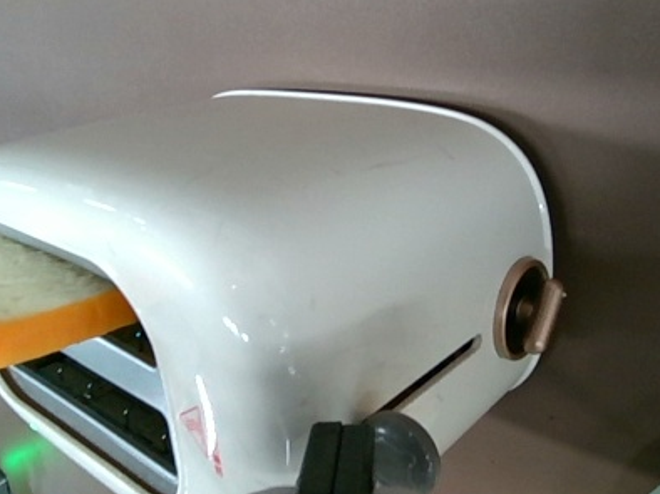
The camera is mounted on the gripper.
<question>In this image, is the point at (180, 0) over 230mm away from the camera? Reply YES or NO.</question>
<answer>YES.</answer>
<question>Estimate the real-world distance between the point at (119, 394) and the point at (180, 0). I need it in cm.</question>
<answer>23.9cm.</answer>
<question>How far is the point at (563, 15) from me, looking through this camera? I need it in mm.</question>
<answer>236mm.</answer>
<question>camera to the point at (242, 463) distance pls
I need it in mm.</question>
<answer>175mm.</answer>
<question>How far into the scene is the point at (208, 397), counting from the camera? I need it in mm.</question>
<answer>175mm.</answer>
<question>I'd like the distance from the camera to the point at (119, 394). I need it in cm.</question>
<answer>27.4cm.</answer>
